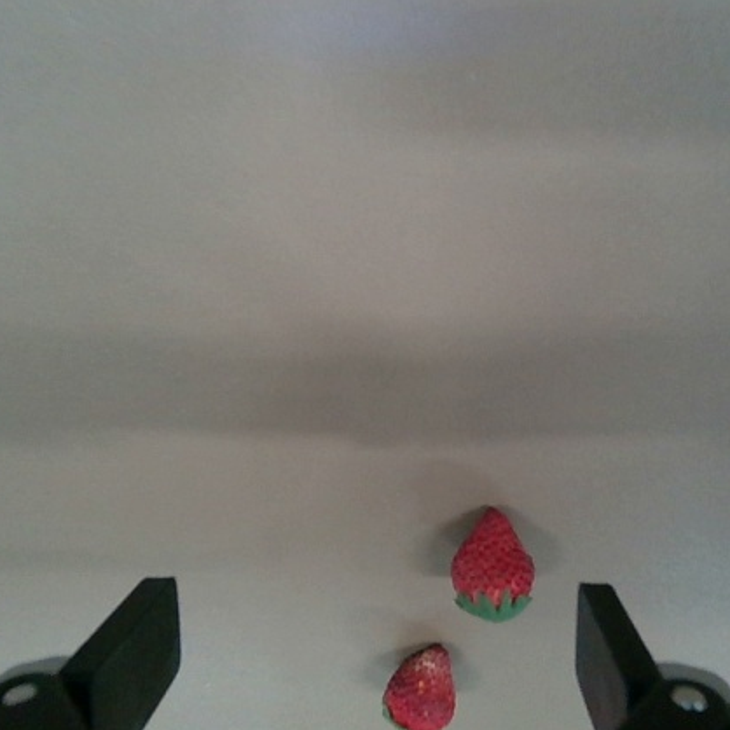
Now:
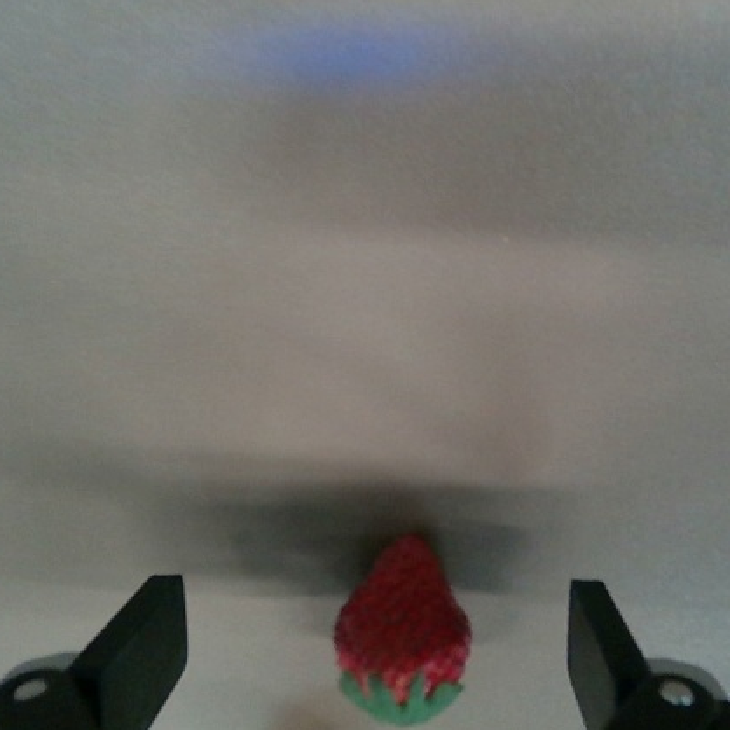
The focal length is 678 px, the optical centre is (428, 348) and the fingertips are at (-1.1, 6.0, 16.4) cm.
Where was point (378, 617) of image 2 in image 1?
[480, 559]
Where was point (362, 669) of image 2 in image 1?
[472, 589]
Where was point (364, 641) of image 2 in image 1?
[471, 574]
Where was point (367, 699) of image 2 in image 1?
[475, 607]
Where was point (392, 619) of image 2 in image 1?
[489, 560]
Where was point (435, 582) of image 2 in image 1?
[513, 537]
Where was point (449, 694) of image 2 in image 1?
[524, 601]
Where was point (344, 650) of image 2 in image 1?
[459, 579]
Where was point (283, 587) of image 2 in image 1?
[410, 544]
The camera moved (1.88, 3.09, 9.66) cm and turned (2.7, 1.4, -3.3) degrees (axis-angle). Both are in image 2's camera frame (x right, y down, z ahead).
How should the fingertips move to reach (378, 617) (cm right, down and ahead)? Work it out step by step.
Match in image 1: (480, 559)
Lens distortion: small
Corrected for the turn = (480, 559) rotated by (-2.7, -1.4, 3.3) degrees = (451, 596)
Parallax in x = 451 - 378 = 73 px
Pixels from centre = 451 - 428 = 23 px
Depth = (focal length * move right - pixels from centre * move ahead) / parallax = (678 * 1.88 - 23 * 9.66) / 73 = (1274.64 - 222.18) / 73 = 1052.46 / 73 = 14.4 cm
Right of the camera = (x - centre x) * depth / focal length = (378 - 428) * 14.4 / 678 = -1.1 cm
Down from the camera = (y - centre y) * depth / focal length = (617 - 348) * 14.4 / 678 = 5.7 cm
From the fingertips = (right, down, depth) - fingertips = (-1.1, 5.7, 14.4) - (-1.1, 6.0, 16.4) = (0.0, -0.3, -2.0) cm
Between the fingers? yes
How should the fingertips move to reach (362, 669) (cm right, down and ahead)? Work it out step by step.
Match in image 1: (472, 589)
Lens distortion: small
Corrected for the turn = (472, 589) rotated by (-2.7, -1.4, 3.3) degrees = (441, 627)
Parallax in x = 441 - 362 = 79 px
Pixels from centre = 441 - 428 = 13 px
Depth = (focal length * move right - pixels from centre * move ahead) / parallax = (678 * 1.88 - 13 * 9.66) / 79 = (1274.64 - 125.58) / 79 = 1149.06 / 79 = 14.5 cm
Right of the camera = (x - centre x) * depth / focal length = (362 - 428) * 14.5 / 678 = -1.4 cm
Down from the camera = (y - centre y) * depth / focal length = (669 - 348) * 14.5 / 678 = 6.9 cm
From the fingertips = (right, down, depth) - fingertips = (-1.4, 6.9, 14.5) - (-1.1, 6.0, 16.4) = (-0.3, 0.9, -1.9) cm
Between the fingers? yes
